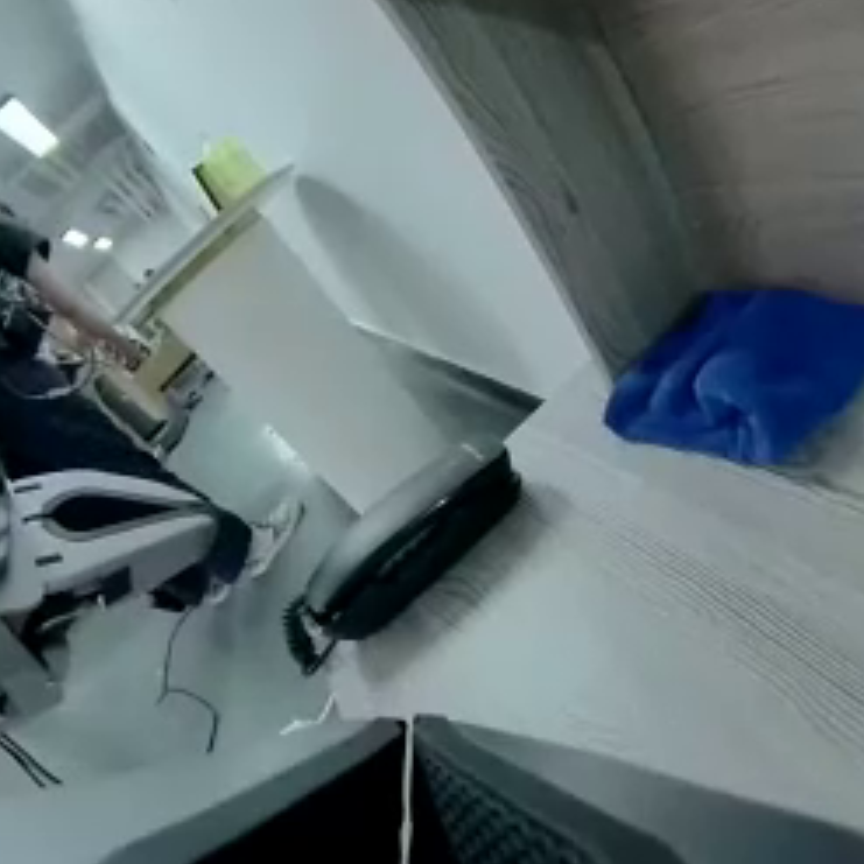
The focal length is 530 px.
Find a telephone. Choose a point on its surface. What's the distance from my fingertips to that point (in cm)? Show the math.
Where the fingertips would meet: at (385, 717), depth ~ 10.7 cm
Telephone: at (414, 536), depth ~ 37.4 cm
Ahead = object depth - fingertip depth = 37.4 - 10.7 = 26.7 cm
Right of the fingertips ~ 0.4 cm
Down from the fingertips ~ -0.5 cm
Total distance = sqrt(ahead**2 + right**2 + down**2) = sqrt(26.7**2 + 0.4**2 + (-0.5)**2) = 26.7 cm
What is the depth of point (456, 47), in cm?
26.8
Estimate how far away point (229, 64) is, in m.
1.03
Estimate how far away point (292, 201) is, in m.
1.51
